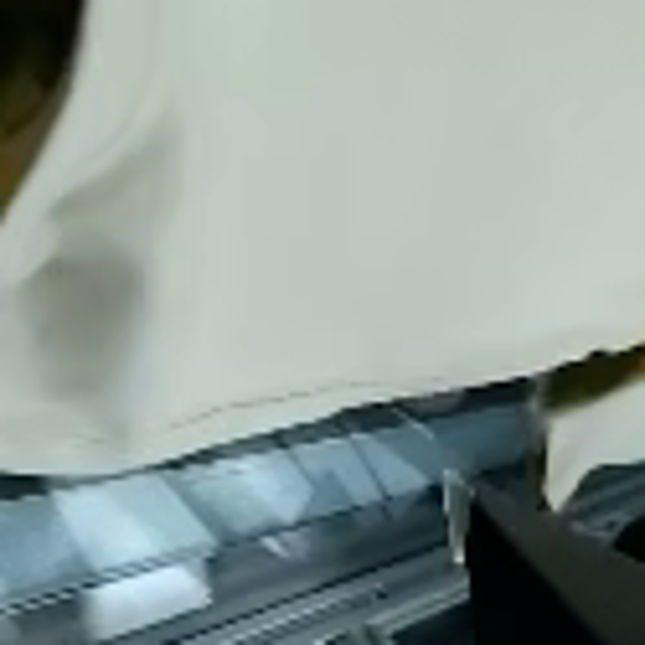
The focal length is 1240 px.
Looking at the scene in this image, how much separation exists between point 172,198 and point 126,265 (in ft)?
0.051

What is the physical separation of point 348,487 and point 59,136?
24.3 cm

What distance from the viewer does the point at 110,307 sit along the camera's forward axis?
23.9 centimetres

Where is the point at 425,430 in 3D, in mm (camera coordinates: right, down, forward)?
(35, 37, 432)

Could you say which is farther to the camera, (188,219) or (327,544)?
(327,544)

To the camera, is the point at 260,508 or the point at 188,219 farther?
the point at 260,508

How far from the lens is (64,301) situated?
0.234 meters

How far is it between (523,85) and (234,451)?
12.1 centimetres

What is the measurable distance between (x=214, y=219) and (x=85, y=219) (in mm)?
34

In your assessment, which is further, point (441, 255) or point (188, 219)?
point (441, 255)

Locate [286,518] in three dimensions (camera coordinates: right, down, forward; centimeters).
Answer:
(-1.2, 6.3, 39.8)

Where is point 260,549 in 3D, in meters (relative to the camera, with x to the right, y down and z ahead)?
(-0.021, 0.076, 0.414)

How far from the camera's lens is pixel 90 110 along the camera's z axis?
0.199 meters

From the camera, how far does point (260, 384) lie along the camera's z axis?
0.314 metres

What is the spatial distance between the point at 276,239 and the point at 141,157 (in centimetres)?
6.2

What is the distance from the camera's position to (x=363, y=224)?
0.995 feet

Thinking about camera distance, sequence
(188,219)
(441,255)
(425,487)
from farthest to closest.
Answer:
(425,487) → (441,255) → (188,219)

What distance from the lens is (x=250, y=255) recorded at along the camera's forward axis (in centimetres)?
27.1

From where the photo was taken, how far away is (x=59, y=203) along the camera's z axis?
0.695ft

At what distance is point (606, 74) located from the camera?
0.338 metres

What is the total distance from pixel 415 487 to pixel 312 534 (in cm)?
5.3

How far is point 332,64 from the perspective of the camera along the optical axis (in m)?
0.247

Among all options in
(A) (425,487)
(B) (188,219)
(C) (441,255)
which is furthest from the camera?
(A) (425,487)
